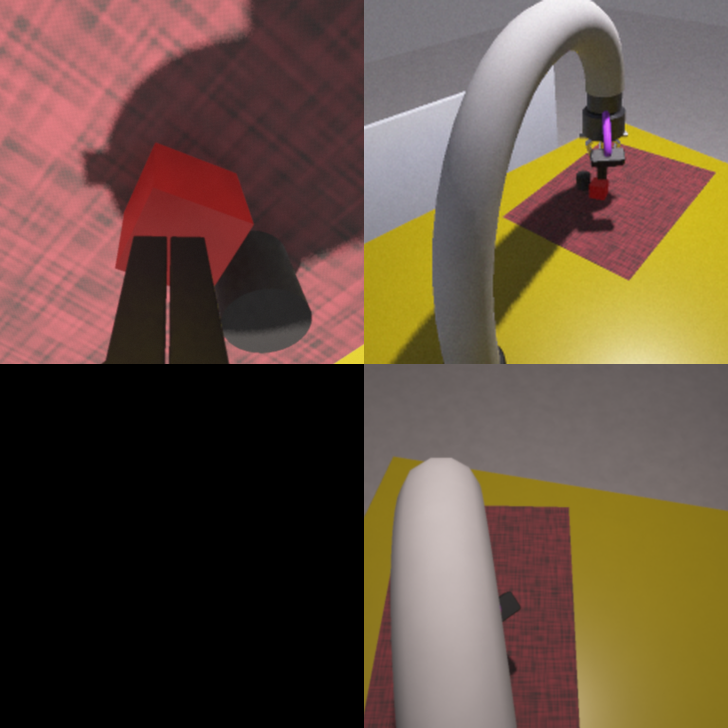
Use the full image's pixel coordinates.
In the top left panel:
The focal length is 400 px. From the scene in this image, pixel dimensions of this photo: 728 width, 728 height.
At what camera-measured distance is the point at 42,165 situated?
152 mm

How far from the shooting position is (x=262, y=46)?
0.134 metres

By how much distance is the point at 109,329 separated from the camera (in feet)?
0.643

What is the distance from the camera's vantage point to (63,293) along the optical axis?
0.603 feet

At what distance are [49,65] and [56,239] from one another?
0.074 m

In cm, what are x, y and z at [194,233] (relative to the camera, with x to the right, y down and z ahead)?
(0.4, 1.6, 12.8)

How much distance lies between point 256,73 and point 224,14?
0.023 m

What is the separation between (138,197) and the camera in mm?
139

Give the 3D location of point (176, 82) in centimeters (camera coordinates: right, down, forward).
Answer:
(-0.2, -3.5, 13.8)

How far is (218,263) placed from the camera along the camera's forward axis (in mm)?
134

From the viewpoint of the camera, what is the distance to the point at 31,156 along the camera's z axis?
0.490 ft

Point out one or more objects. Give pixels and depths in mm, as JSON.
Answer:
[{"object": "cylinder", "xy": [262, 297], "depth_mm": 142}, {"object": "cube", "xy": [186, 207], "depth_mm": 123}]

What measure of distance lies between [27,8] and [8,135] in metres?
0.046

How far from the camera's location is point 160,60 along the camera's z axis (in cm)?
13.4
